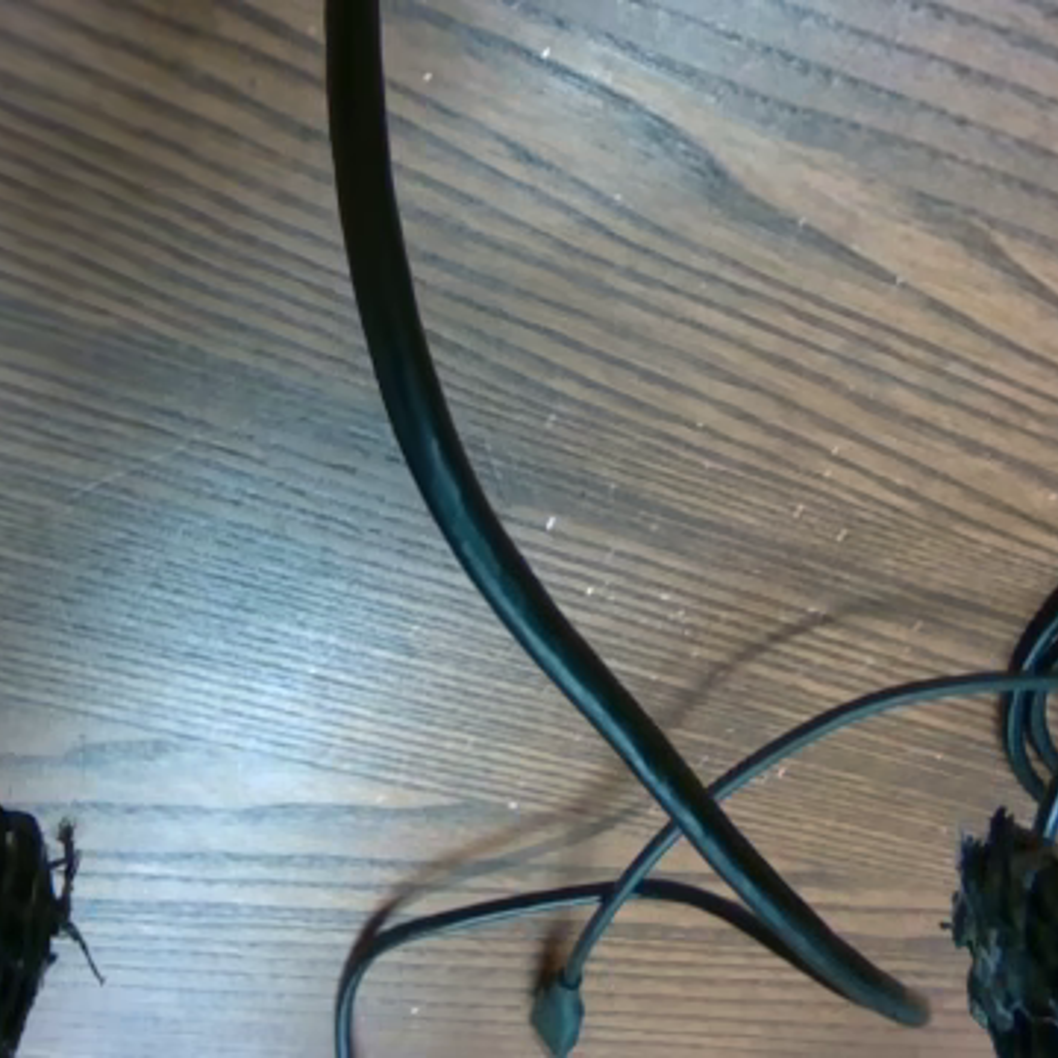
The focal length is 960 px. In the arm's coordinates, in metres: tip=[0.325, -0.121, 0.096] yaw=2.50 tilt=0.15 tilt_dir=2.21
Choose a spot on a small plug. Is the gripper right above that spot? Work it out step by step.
Small plug: at (556, 1000)
Going straight down, the gripper lands at: (443, 447)
Offset right in the picture ≈ 0.026 m
Offset up in the picture ≈ -0.175 m
Picture right, in the arm's axes = (cos(yaw), sin(yaw)) = (cos(2.50), sin(2.50)) = (-0.801, 0.598)
Picture up, in the arm's axes = (-sin(yaw), cos(yaw)) = (-0.598, -0.801)
Move = offset right * picture right + offset up * picture up = 0.026 * (-0.801, 0.598) + (-0.175) * (-0.598, -0.801) = (0.084, 0.156) m
New position = tip + move = (0.325, -0.121) + (0.084, 0.156) = (0.409, 0.035) m
Distance to move = sqrt(0.084^2 + 0.156^2) = 0.177 m
Lined up (within 0.02 m)? 0.177 >= 0.02, so no
